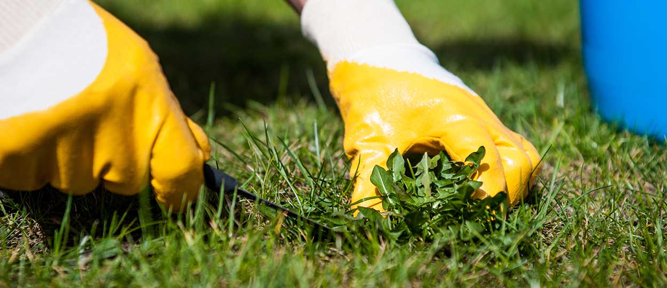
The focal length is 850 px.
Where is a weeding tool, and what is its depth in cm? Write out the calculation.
Location: (232, 185)
Endpoints: (204, 173), (330, 232)
Size in pixels = sqrt((330 - 204)**2 + (232 - 173)**2) = 139 px
Real size ~ 9.0 cm
Depth = focal length * real size / size in pixels = 850 * 9.0 / 139 = 55.0 cm
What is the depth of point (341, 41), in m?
0.637
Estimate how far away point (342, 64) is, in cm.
63.4
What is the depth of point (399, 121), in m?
0.590
